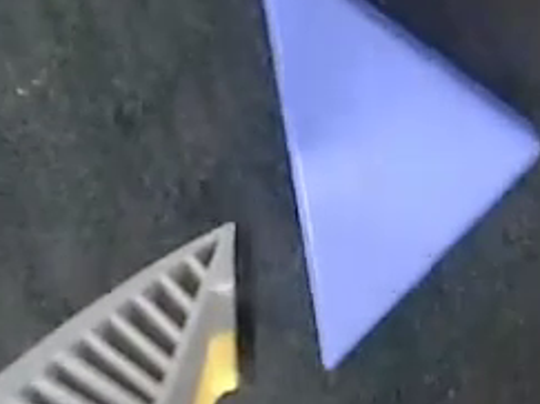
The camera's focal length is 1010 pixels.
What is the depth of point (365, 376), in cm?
16.7
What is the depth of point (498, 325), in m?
0.162
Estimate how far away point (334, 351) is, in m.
0.150
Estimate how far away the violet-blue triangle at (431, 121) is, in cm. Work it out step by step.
True span ≈ 3.0 cm
Opposite edges: (287, 145), (511, 108)
Span in the image = √((511 - 287)² + (145 - 108)²) = 227 px
Depth = focal length · true span / span in the image = 1010 · 3.0 / 227 = 13.3 cm
